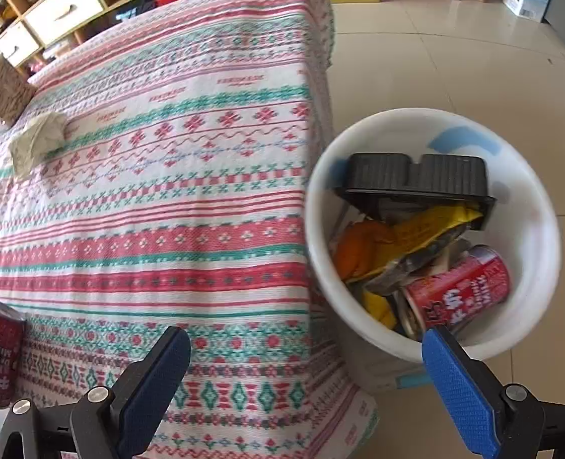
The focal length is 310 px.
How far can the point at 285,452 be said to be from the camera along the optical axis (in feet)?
0.436

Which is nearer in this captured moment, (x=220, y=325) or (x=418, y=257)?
(x=220, y=325)

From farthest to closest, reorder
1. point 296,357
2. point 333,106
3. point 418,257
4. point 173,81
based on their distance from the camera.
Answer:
1. point 333,106
2. point 173,81
3. point 418,257
4. point 296,357

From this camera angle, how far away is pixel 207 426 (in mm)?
146

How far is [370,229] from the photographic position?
0.252 m

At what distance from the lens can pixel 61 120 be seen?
27.0 cm

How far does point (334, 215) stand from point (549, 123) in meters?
0.739

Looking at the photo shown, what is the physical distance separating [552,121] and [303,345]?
82.8cm

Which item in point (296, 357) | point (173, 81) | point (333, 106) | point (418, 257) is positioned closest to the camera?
point (296, 357)

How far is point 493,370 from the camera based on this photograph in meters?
0.373

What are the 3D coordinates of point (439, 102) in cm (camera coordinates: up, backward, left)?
(29.1, -58.9, -34.5)

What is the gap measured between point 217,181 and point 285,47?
159mm

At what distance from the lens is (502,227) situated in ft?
0.734

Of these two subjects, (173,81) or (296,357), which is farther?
(173,81)

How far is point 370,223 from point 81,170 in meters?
0.271

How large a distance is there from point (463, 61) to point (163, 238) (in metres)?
0.842

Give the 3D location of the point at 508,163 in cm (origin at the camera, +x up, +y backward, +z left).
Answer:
(5.6, -19.5, -17.8)

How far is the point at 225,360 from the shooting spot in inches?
6.40

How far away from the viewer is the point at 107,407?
2.46 inches

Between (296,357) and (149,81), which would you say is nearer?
(296,357)

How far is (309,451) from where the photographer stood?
144 mm

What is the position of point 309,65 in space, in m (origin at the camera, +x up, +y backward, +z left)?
(0.151, -0.255, -0.023)

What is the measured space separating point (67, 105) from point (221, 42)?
0.220m
